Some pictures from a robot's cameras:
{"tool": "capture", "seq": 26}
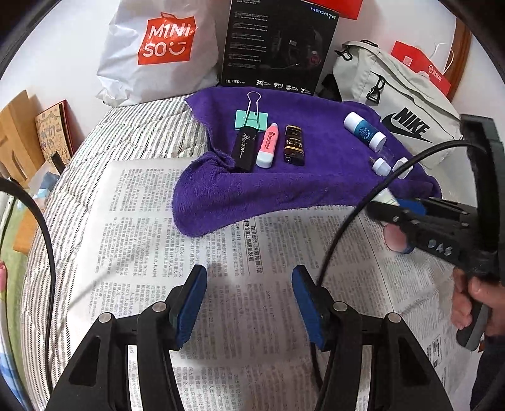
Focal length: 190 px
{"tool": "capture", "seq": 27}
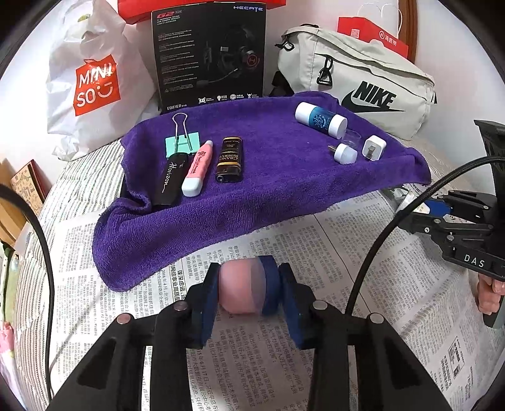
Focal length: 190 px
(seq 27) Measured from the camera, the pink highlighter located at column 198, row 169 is 17 cm away.
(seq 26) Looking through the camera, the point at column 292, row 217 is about 17 cm away.
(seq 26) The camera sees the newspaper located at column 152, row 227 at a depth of 14 cm.
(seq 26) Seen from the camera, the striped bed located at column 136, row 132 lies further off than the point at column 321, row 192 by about 6 cm.
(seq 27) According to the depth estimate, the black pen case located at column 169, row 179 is 17 cm from the camera.
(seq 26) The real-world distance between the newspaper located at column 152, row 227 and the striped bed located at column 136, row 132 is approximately 17 cm.
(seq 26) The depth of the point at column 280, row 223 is 16 cm.
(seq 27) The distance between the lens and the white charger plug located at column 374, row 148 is 20 cm.
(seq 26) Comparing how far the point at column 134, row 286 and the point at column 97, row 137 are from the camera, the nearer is the point at column 134, row 286.
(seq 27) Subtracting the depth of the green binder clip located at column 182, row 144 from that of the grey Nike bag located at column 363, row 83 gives 4 cm.
